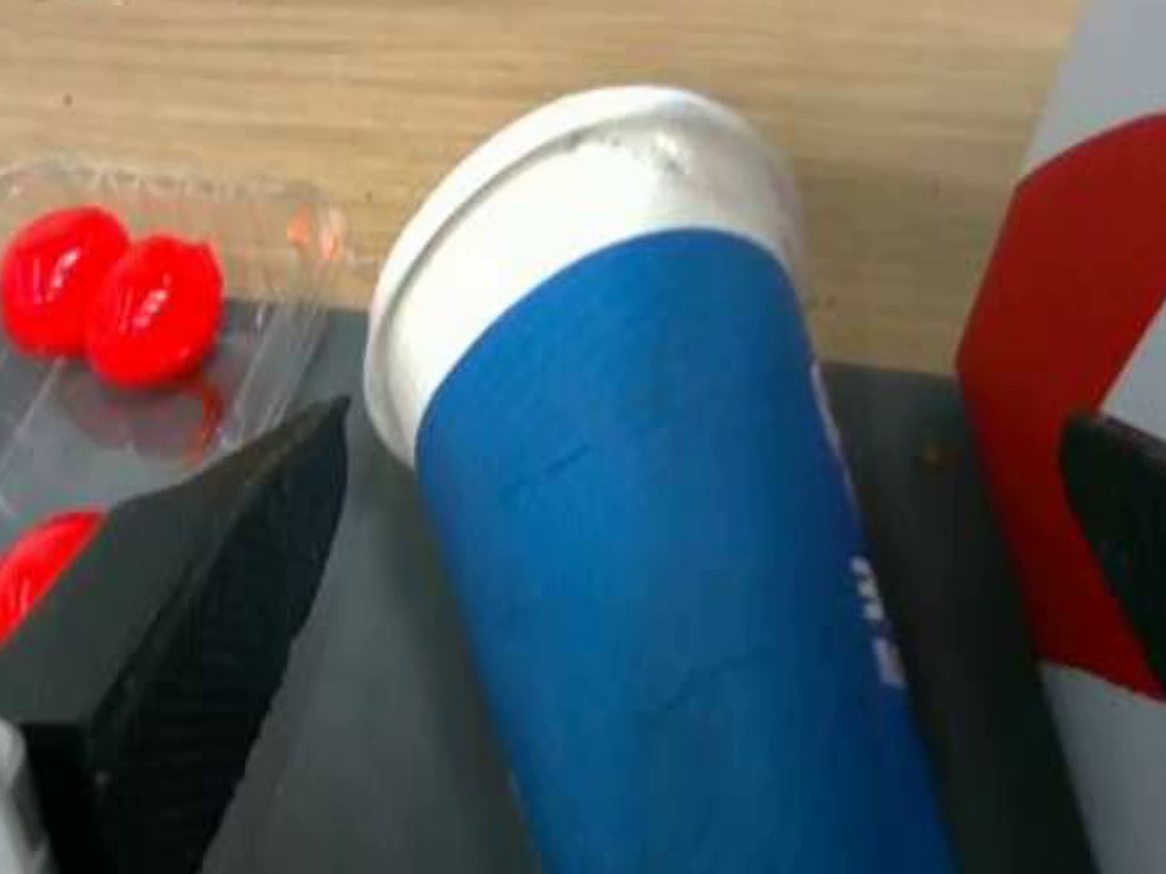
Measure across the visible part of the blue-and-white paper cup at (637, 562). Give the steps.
Physical span ~ 6.7 cm
Opposite edges: (461, 605), (855, 511)
Apparent span = sqrt((855 - 461)**2 + (605 - 511)**2) = 405 px
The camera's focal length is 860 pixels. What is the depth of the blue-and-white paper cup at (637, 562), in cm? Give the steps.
Depth = focal length * physical span / apparent span = 860 * 6.7 / 405 = 14.2 cm
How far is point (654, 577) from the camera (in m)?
0.13
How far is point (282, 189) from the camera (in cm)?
26.7
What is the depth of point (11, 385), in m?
0.23
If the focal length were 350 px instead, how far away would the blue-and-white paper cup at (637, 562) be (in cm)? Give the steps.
Depth = focal length * physical span / apparent span = 350 * 6.7 / 405 = 5.8 cm
